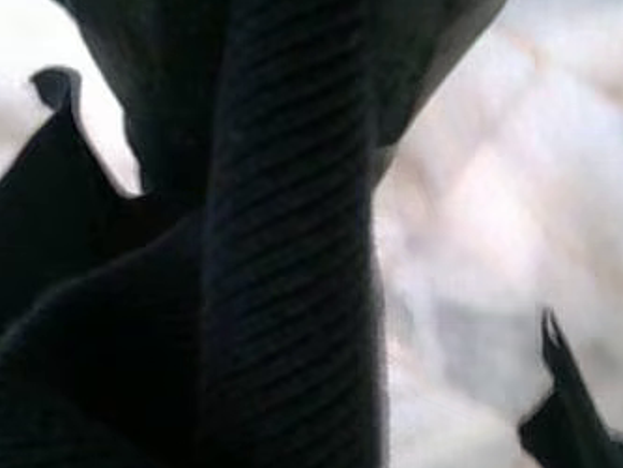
Query: Quick one: depth of the spot at <440, 180>? I need it in inches. No need to be exact.
Result: 30
Query: How far does the camera sit from the spot at <438, 169>? I need it in inches. No need to be exact.
Result: 30
Query: Estimate how far the spot at <556, 40> lies from the spot at <556, 171> in the physical scene. I need it in inches. No need to be exact.
Result: 5
Query: Tell me the depth offset from the spot at <221, 143> to the spot at <556, 40>. I need it in inches. No need to be exact.
Result: 26
Query: Out of the spot at <622, 231> and the spot at <552, 6>, which is closer in?
Result: spot at <552, 6>
Query: Is the spot at <556, 171> less than 13 in away from where the picture was taken?
Result: no
